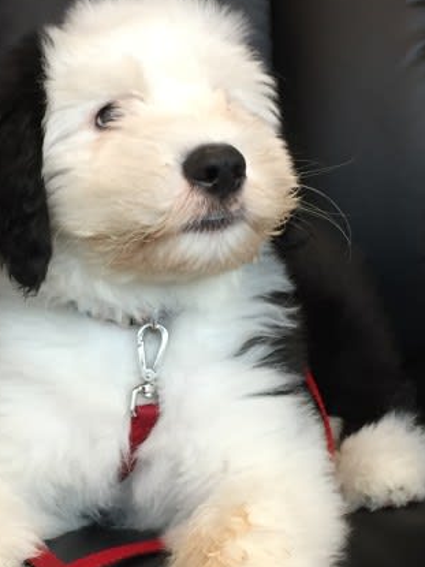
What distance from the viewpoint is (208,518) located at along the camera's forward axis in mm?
1048

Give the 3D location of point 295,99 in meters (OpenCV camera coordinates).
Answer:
(0.11, -0.24, 1.52)

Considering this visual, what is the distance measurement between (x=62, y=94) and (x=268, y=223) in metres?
0.24

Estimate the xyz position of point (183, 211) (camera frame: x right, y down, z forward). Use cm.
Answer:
(-3, -6, 100)

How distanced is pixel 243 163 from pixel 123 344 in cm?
26

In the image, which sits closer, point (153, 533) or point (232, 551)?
point (232, 551)

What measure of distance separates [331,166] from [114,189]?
0.53 metres

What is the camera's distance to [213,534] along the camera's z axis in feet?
3.27

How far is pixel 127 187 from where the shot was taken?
3.34ft

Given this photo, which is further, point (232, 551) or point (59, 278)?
point (59, 278)

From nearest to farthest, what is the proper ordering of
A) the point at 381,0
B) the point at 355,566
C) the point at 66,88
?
the point at 355,566
the point at 66,88
the point at 381,0

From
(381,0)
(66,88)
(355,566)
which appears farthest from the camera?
(381,0)

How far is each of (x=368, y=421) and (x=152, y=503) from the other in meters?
0.33

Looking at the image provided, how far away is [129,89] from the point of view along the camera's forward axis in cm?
111

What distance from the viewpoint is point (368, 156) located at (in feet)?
4.89

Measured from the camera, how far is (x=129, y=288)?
1.15 metres

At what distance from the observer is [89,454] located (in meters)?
1.13

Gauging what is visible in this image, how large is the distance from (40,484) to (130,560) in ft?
0.56

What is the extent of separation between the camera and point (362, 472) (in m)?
1.22

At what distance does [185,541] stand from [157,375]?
209 millimetres

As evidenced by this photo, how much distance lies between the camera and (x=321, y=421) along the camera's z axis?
4.01ft

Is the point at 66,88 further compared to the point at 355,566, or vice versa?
the point at 66,88

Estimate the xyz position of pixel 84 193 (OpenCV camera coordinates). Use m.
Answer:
(-0.12, -0.08, 1.06)
